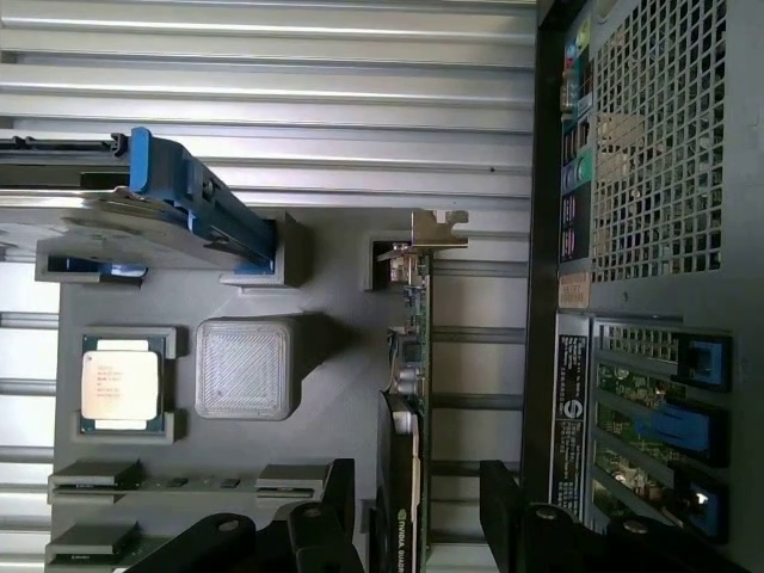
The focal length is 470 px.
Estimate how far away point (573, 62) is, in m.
0.25
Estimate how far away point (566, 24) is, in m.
0.26
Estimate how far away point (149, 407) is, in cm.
25.6
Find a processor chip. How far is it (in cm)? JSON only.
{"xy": [121, 379], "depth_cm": 25.6}
